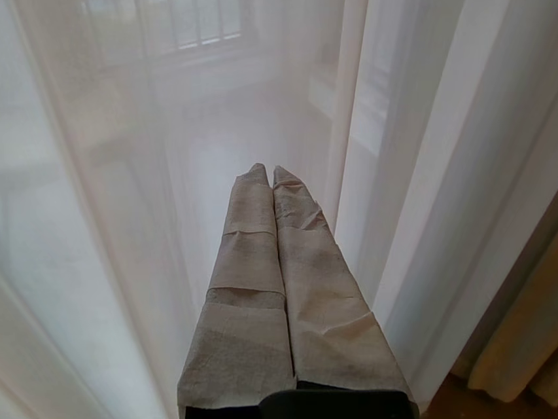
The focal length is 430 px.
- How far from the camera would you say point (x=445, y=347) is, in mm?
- Around 938 mm
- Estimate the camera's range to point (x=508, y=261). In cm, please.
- Around 76.4 cm
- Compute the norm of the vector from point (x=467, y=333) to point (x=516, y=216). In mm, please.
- Around 329 mm
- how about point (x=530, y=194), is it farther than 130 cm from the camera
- No
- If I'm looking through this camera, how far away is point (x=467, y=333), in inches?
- Around 35.8 in
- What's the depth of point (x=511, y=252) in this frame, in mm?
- Around 750 mm
